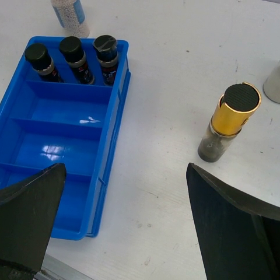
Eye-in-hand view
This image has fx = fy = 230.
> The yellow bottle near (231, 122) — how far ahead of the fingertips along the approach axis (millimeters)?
I'd say 111 millimeters.
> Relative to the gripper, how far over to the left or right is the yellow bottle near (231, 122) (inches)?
Roughly 5 inches right for the yellow bottle near (231, 122).
